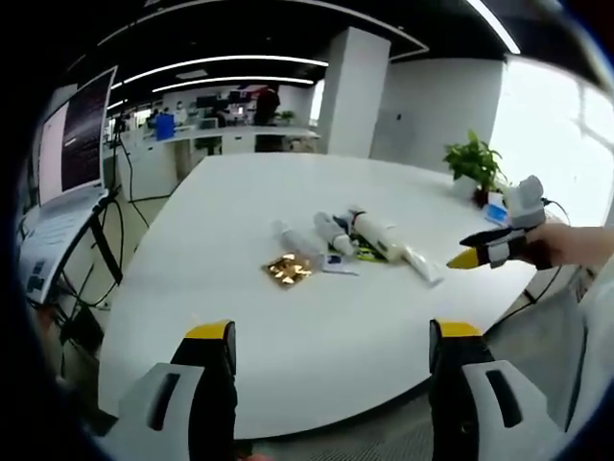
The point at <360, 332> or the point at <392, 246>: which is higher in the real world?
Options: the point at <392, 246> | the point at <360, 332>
the point at <392, 246>

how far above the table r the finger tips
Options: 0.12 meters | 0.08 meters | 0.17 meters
0.12 meters

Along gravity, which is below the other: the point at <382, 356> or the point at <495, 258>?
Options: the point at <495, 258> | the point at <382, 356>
the point at <382, 356>

